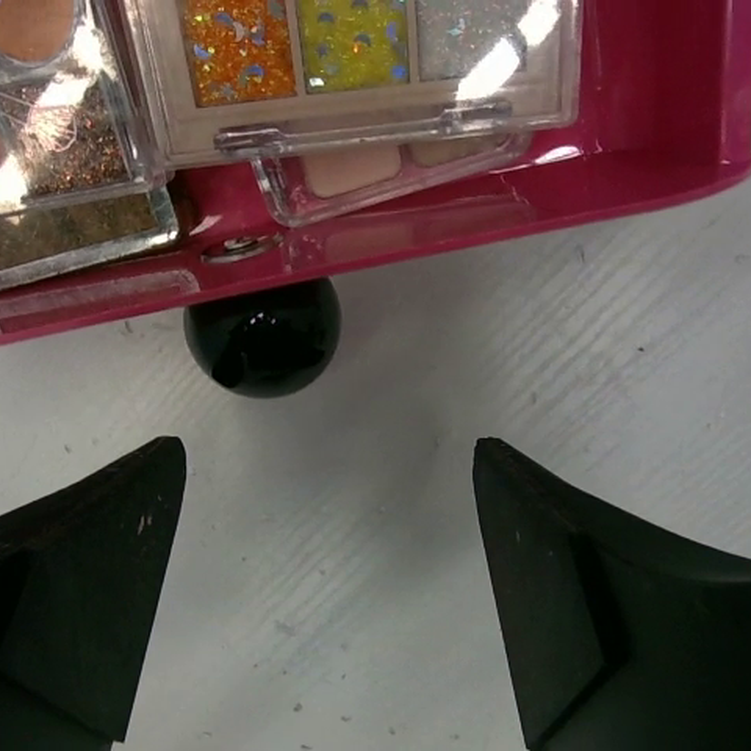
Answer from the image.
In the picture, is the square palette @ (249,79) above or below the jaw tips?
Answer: above
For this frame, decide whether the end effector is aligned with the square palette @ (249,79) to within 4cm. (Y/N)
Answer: N
